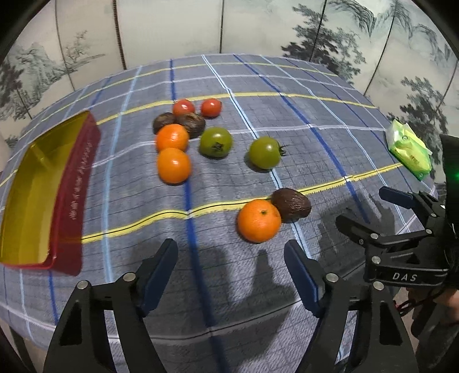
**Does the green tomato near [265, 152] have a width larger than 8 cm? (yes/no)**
no

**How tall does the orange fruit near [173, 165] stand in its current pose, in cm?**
2.9

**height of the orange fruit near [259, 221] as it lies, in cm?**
2.6

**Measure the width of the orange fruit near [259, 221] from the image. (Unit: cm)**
3.7

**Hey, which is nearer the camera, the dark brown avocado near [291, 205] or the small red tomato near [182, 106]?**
dark brown avocado

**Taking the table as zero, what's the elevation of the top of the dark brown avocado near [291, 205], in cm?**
2.6

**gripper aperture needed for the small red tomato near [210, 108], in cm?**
2.9

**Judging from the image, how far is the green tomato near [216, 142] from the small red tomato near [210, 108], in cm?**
8.5

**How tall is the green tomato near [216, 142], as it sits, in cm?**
3.1

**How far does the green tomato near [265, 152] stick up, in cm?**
3.2

